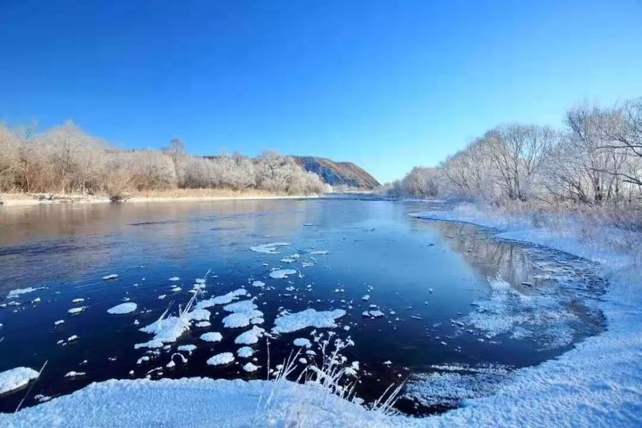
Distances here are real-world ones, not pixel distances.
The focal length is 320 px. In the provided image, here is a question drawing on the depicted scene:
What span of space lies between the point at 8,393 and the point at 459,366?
19.1 feet

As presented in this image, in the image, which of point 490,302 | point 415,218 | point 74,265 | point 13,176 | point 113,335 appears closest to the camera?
point 113,335

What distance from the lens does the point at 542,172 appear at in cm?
2383

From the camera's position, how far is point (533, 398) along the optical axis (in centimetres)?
356

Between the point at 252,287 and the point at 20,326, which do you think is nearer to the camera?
the point at 20,326

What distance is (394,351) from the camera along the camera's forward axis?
5035 mm

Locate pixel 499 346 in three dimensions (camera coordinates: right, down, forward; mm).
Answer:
(2976, 2220, 5262)

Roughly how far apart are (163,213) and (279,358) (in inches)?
1062

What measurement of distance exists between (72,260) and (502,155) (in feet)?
120

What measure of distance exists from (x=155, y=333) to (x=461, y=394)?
4810 millimetres

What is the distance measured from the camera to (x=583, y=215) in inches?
651

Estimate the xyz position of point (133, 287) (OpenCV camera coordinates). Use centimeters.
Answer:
(-478, 186, 802)

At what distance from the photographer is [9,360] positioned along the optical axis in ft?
14.8

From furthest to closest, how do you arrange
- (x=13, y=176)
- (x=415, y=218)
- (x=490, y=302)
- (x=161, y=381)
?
1. (x=13, y=176)
2. (x=415, y=218)
3. (x=490, y=302)
4. (x=161, y=381)

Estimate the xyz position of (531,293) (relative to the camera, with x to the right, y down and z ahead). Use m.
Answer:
(5.41, 2.04, 8.08)

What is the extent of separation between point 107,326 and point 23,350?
112 cm

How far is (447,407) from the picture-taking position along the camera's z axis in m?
3.67

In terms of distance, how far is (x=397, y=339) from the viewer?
5.46m

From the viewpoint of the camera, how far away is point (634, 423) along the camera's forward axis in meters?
2.96

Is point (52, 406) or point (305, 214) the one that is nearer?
point (52, 406)

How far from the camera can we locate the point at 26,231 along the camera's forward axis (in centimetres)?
1588

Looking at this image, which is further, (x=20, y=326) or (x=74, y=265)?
(x=74, y=265)

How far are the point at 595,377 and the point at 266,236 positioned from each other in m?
14.2
